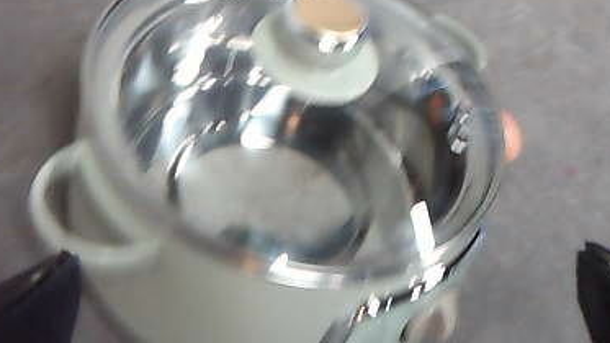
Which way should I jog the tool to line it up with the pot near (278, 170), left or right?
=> left
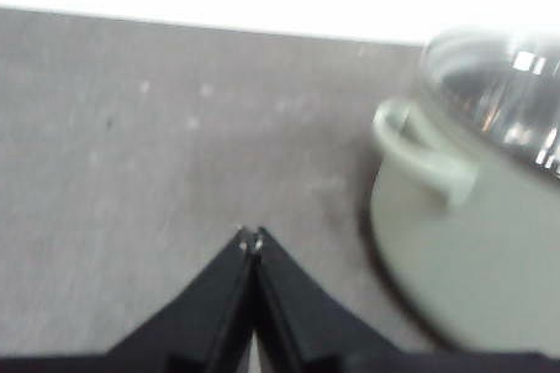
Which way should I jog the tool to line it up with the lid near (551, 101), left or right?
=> right
